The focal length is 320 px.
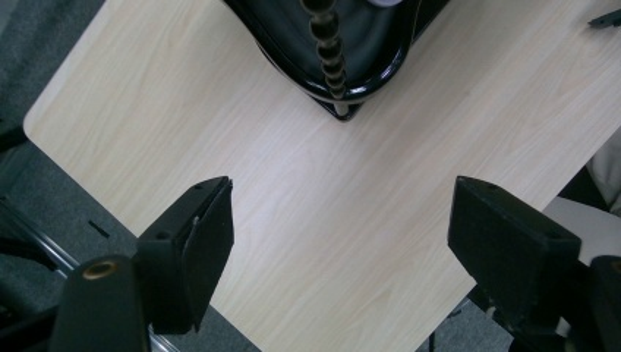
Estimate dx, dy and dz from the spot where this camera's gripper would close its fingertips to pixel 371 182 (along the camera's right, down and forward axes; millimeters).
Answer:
(64, 0, 273)

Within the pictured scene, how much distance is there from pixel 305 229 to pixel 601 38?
15.70 inches

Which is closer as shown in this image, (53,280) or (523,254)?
(523,254)

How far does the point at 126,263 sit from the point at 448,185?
0.37 m

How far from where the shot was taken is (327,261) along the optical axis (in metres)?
0.40

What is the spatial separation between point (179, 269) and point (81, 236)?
1381 millimetres

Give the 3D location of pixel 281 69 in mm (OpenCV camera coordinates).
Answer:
(-25, -91, 271)

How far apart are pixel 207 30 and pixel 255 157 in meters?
0.17

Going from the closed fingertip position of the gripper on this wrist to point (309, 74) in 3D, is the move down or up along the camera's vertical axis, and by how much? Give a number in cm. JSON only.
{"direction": "up", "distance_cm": 9.6}

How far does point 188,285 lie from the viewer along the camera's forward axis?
6.9 cm

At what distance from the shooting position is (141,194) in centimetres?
42.0

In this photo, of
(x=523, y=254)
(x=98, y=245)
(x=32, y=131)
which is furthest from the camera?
(x=98, y=245)

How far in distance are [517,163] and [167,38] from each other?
457mm

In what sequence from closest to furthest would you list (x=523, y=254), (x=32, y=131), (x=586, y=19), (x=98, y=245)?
(x=523, y=254) < (x=586, y=19) < (x=32, y=131) < (x=98, y=245)

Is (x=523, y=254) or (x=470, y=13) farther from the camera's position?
(x=470, y=13)

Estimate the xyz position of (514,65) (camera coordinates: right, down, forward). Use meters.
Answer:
(0.235, -0.128, 0.363)

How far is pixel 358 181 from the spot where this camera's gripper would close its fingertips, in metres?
0.28

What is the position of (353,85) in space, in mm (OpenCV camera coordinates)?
(38, -80, 281)

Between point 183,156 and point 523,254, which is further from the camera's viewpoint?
point 183,156

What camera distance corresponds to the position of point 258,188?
0.40 m

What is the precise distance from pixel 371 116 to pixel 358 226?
13.5 centimetres

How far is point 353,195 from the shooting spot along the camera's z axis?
390mm

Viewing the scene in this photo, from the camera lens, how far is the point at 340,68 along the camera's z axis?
0.698 ft

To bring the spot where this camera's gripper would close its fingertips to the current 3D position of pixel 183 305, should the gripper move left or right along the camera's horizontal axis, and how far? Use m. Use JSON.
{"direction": "left", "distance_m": 0.037}

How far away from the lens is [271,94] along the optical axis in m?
0.40

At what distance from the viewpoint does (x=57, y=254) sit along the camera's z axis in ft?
3.81

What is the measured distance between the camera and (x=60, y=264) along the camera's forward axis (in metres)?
1.16
